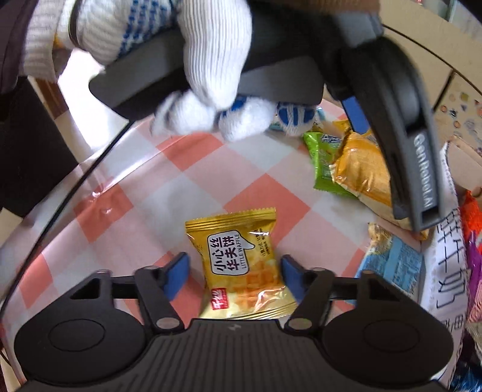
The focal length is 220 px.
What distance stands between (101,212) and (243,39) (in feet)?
0.604

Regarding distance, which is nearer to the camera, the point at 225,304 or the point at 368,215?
the point at 225,304

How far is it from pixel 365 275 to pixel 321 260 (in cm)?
8.6

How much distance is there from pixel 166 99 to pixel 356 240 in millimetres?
177

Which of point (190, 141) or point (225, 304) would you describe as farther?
point (190, 141)

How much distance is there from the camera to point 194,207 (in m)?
0.187

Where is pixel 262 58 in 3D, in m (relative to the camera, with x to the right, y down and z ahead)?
(0.012, -0.067, 0.085)

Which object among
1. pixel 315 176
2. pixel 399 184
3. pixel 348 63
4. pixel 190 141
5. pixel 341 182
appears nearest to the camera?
pixel 348 63

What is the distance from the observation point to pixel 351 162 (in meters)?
0.160

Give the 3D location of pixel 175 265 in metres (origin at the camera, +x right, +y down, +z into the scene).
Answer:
(-0.031, 0.031, 0.112)

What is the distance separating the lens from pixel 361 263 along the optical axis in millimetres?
154

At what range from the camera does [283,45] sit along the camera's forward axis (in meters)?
0.079

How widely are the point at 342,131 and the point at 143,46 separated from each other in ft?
0.763

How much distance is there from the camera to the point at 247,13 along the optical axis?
61 millimetres

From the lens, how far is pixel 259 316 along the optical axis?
13.2 cm

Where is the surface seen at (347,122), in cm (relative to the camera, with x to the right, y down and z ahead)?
(14.1, -10.4, 24.1)

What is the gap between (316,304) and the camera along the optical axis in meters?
0.066

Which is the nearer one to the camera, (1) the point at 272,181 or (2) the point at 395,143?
(2) the point at 395,143

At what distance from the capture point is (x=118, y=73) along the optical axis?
8.4cm

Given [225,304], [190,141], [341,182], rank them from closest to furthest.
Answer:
[225,304] → [341,182] → [190,141]

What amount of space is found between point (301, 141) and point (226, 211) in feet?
0.403

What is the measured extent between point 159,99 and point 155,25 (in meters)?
0.038

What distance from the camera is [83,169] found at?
0.209m
